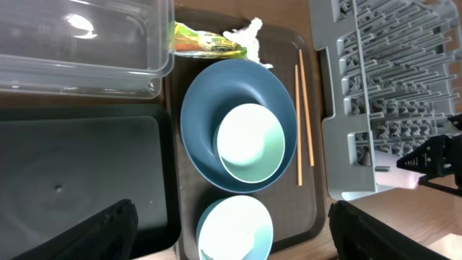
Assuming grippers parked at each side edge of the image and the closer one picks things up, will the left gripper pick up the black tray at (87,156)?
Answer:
Yes.
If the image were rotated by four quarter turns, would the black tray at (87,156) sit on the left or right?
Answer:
Left.
